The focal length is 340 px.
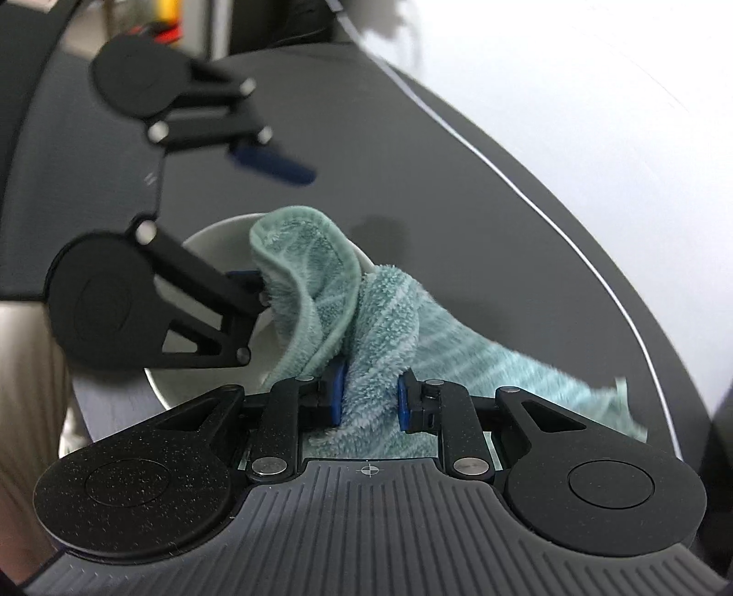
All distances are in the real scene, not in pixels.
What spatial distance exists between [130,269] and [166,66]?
85mm

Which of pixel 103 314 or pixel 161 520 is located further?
pixel 103 314

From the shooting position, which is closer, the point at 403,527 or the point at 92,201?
the point at 403,527

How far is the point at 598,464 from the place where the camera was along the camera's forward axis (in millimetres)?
52

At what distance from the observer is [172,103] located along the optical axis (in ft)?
0.330

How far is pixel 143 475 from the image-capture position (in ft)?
0.153

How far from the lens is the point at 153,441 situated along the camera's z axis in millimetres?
57

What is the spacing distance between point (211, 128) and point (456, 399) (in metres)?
0.136

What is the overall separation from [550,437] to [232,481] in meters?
0.066

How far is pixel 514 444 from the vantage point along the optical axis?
7.1cm

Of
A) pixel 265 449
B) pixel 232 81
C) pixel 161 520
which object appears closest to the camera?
pixel 161 520

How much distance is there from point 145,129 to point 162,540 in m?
0.125

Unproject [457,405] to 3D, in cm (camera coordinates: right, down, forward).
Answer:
(2.2, 2.7, 8.5)

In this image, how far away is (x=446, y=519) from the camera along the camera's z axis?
0.147ft

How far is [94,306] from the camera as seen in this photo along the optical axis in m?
0.082

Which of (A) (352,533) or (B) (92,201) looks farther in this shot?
(B) (92,201)

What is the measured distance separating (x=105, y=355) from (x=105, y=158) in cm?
6.6

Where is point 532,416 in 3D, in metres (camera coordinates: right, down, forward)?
(0.042, 0.030, 0.080)

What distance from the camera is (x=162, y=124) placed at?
9.7 centimetres

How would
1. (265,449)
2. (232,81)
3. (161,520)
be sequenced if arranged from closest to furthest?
(161,520), (265,449), (232,81)

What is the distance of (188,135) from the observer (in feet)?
0.352

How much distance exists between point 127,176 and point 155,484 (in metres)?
0.098

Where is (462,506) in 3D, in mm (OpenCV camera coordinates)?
(14, 34, 47)
